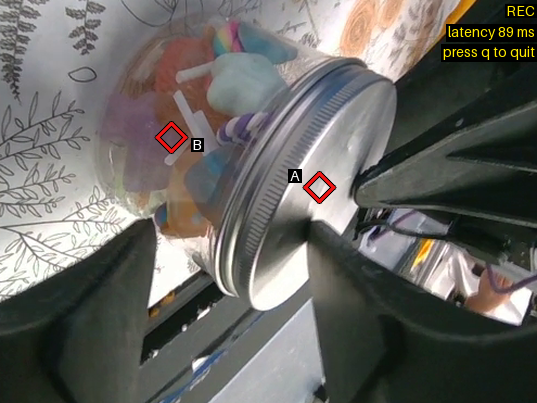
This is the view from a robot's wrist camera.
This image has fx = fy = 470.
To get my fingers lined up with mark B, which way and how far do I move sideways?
left: 1.6 centimetres
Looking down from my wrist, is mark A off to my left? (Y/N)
N
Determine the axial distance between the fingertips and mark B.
approx. 0.9 centimetres
